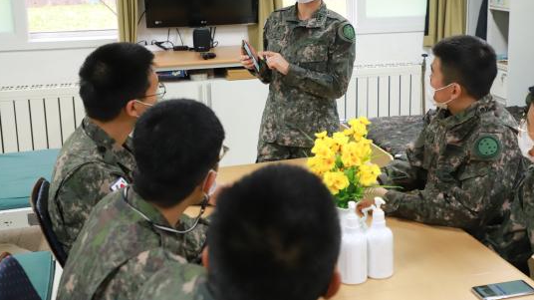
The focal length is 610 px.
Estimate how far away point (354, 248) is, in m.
1.592
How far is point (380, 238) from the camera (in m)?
1.614
